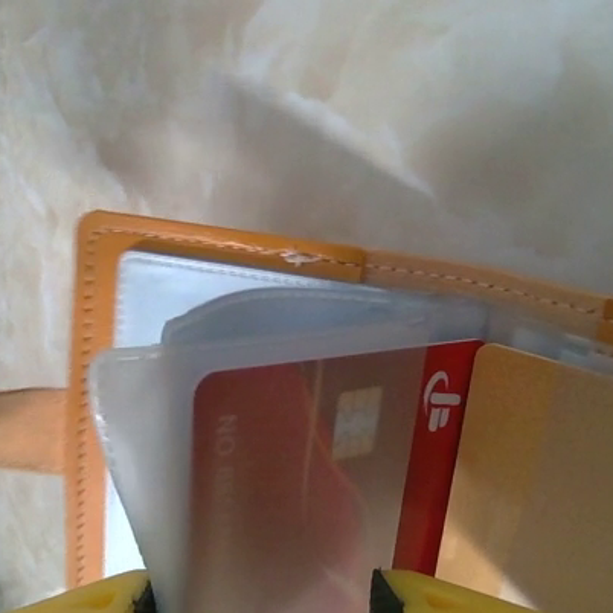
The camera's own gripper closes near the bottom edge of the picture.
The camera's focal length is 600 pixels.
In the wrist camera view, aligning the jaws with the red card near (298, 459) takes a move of 0.004 m right and 0.025 m up.
